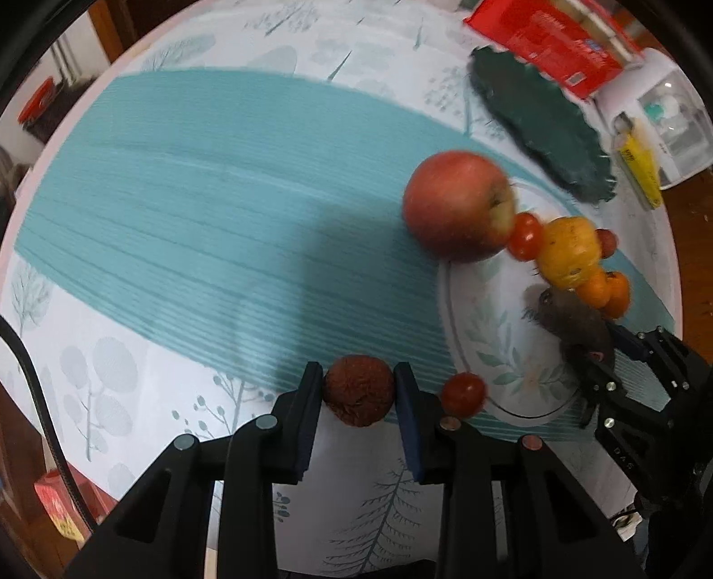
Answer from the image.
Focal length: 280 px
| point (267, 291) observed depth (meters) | 0.15 |
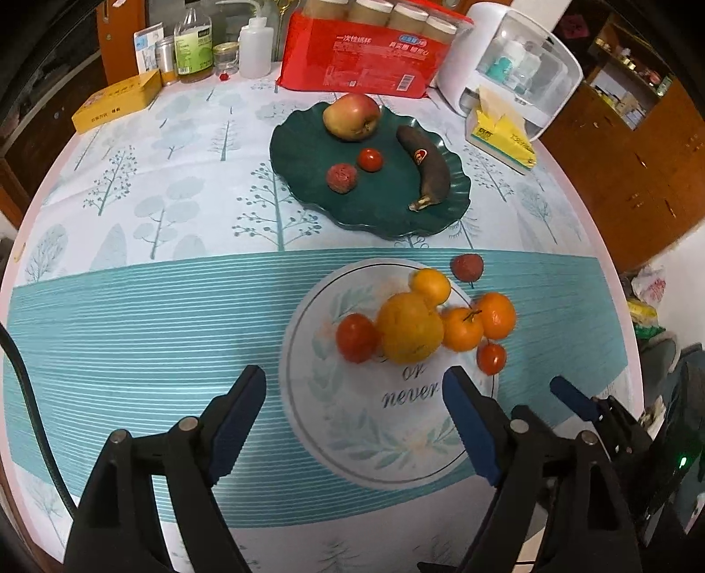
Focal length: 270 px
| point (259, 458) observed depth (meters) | 0.17 |
